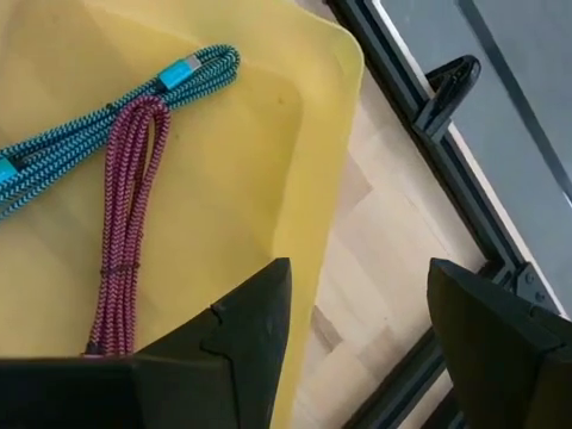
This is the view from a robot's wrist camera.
Input: Find the left/right offset of the bin at pixel x=53, y=55 relative to the tips of the gripper. Use cm. Leave out the unit. Positive means right.
Output: -16.3
Input: How much farther forward along the gripper's pointing direction is the bin at pixel x=53, y=55 than the fingertips? Use cm. Leave out the unit.
Output: 13.3
Input: Seen from my wrist camera, is the bin at pixel x=53, y=55 above or below my line, and how far? Use cm. Leave out the unit. Positive means up.
Output: 6.3
